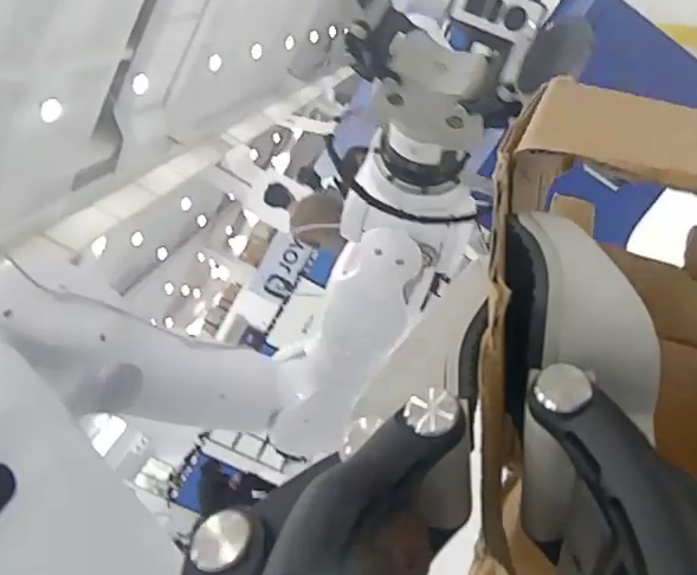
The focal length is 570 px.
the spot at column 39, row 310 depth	52.3cm
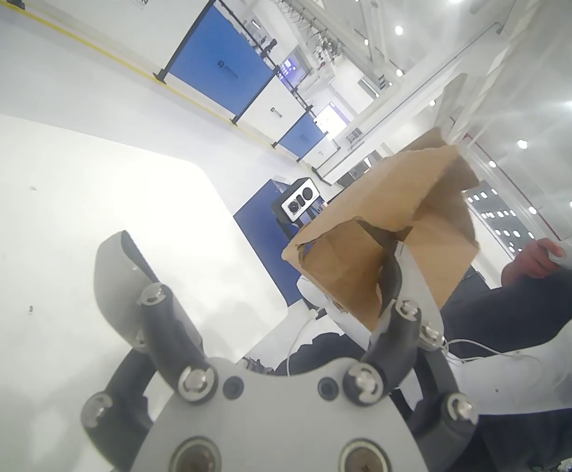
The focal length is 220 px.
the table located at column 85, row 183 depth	40.9cm
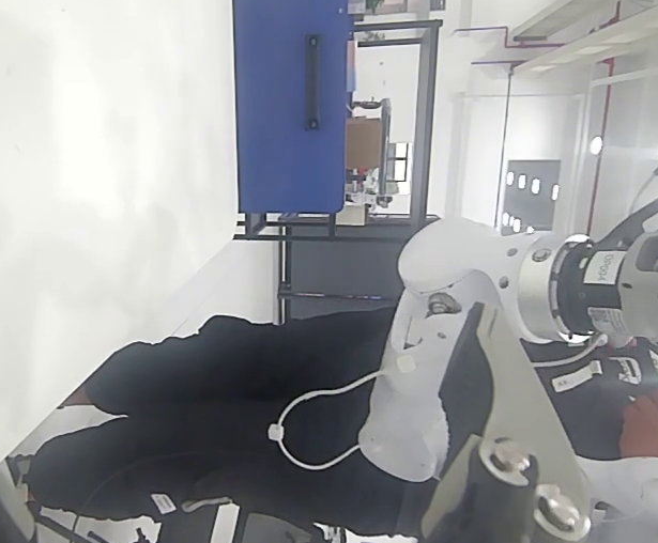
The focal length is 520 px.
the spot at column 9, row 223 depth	23.3cm
